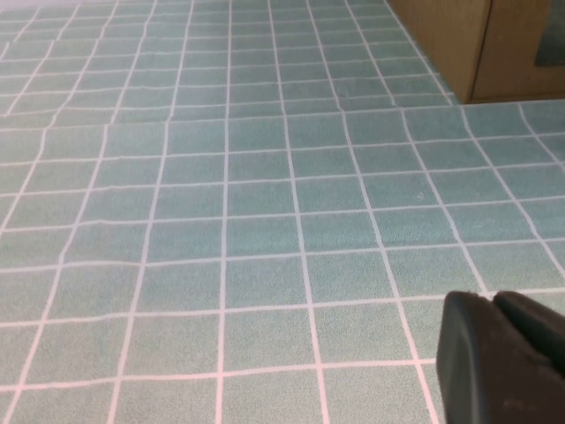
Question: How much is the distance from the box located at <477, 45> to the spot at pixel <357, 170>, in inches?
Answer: 5.3

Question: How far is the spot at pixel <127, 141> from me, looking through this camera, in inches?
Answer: 16.3

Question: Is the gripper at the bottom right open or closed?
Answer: It looks closed

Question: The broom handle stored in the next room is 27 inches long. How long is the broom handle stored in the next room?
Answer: 27 inches

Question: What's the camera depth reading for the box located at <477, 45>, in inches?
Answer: 15.9

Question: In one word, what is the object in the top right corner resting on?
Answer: Tiles

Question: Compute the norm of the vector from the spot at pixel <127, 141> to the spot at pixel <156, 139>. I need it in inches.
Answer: 0.9

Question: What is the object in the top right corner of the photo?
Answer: It is a brown, box-like object.

